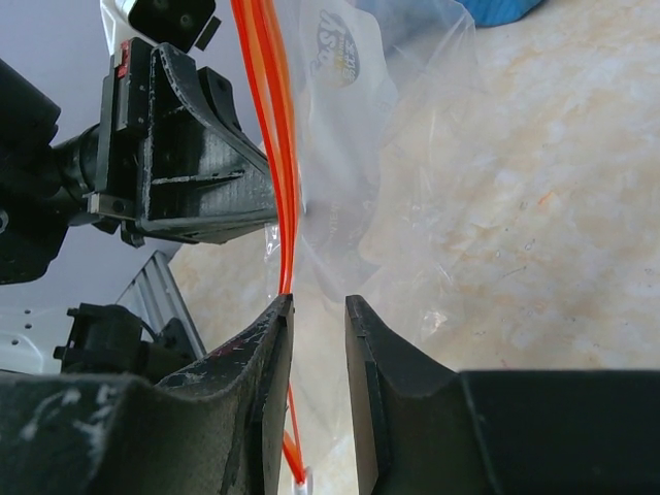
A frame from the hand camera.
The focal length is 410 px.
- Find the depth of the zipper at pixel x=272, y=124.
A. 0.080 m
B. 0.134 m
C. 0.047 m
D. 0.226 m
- B.
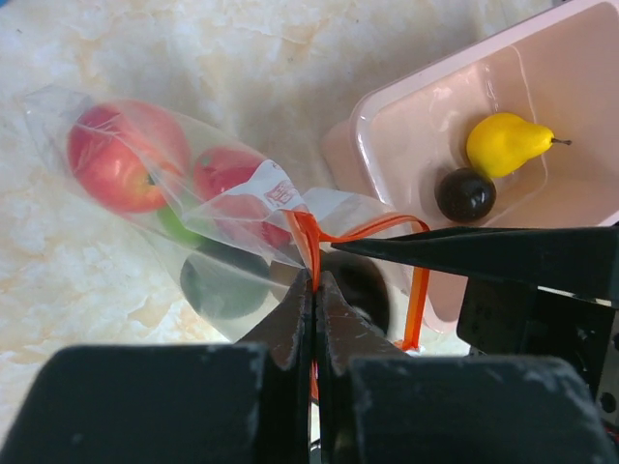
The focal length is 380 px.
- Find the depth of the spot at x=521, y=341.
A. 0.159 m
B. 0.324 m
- A.
